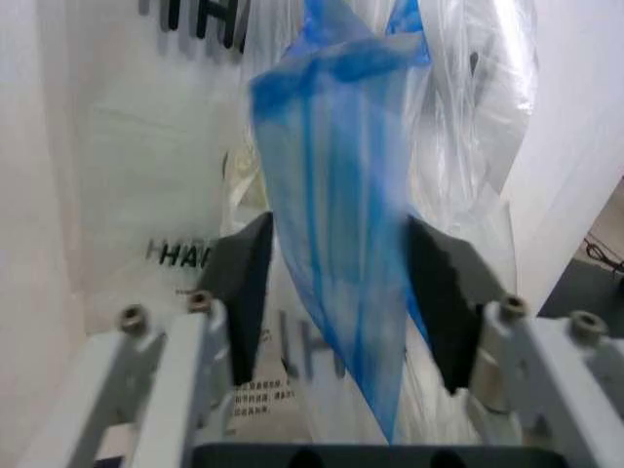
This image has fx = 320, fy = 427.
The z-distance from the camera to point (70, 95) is 0.177 m.
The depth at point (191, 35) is 0.196 m.
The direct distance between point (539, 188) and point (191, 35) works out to 0.440 m.
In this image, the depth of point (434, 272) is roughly 0.116 m.
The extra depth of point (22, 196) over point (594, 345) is 0.155 m.
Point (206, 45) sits 0.202 m from the camera.
